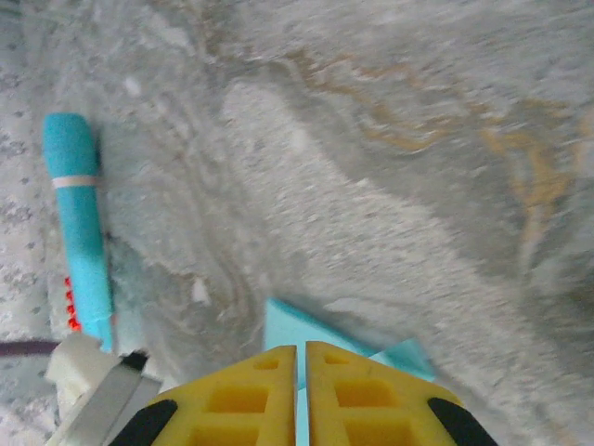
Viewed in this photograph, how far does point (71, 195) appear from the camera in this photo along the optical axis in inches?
13.37

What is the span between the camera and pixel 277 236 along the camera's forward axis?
0.584ft

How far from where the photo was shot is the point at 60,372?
0.537 feet

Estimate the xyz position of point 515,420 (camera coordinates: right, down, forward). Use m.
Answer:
(0.065, 0.059, 0.107)

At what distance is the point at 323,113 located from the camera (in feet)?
0.496

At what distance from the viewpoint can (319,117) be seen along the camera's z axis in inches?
6.02

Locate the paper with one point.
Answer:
(283, 322)

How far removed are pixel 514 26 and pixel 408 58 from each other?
32mm

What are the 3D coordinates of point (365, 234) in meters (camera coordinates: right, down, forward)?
(0.026, 0.004, 0.141)

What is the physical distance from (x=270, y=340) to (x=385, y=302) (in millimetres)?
75

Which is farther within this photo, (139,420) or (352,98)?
(352,98)

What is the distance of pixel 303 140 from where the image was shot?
0.160 meters

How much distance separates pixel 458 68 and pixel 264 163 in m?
0.097

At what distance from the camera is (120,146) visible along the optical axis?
320 millimetres

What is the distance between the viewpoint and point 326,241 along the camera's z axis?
0.156 metres

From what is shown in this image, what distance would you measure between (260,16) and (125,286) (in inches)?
10.60

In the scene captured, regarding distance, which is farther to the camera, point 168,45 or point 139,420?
point 168,45

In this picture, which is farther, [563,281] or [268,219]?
[268,219]
